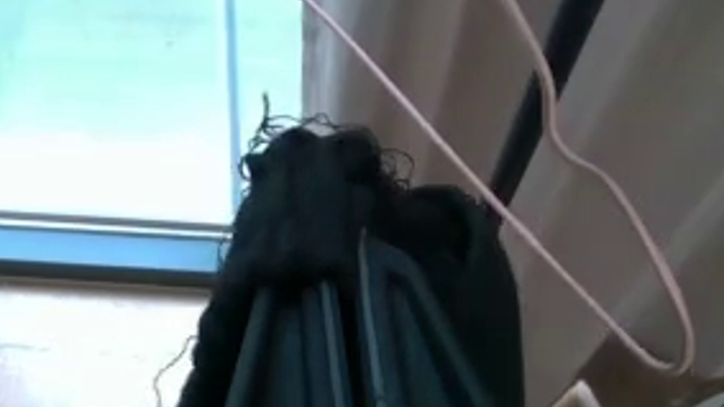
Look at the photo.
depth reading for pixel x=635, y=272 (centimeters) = 95.0
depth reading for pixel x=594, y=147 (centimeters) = 80.3
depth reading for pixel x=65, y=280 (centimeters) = 142.4
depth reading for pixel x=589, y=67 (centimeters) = 73.5
